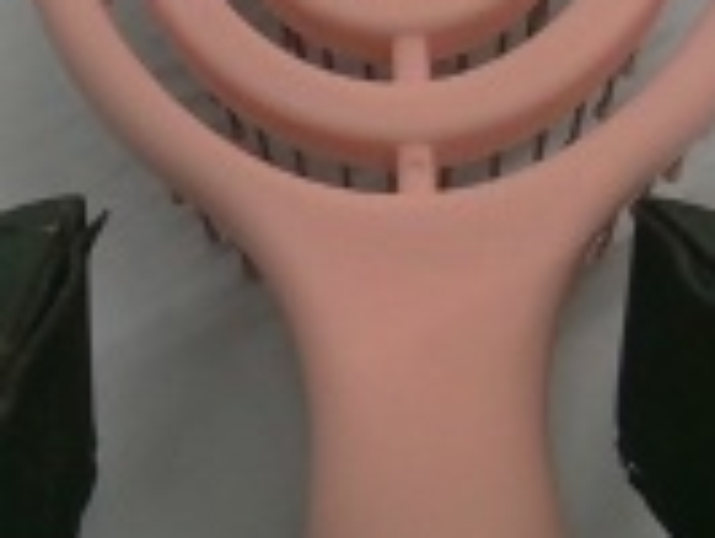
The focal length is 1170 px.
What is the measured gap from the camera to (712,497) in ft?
0.284

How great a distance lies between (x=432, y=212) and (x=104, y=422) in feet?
0.142

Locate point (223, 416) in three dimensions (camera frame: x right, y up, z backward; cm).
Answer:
(-1.4, -1.5, -12.2)

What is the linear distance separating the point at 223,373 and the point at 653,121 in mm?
51

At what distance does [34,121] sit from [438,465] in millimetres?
66

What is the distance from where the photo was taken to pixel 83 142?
132 millimetres

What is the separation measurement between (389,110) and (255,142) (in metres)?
0.014

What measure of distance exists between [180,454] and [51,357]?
42 millimetres

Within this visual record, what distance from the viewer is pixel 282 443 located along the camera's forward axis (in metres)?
0.121

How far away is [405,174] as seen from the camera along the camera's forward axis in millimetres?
103

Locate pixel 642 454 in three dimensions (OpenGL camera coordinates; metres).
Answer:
(0.023, -0.015, -0.098)

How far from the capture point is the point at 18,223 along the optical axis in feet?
0.300

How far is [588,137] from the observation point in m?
0.105

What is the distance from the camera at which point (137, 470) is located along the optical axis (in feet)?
0.392

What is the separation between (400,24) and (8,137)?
0.053m

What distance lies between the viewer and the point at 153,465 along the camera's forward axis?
120 mm

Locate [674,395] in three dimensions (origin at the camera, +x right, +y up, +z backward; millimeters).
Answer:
(23, -9, -91)

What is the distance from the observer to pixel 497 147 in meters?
0.106
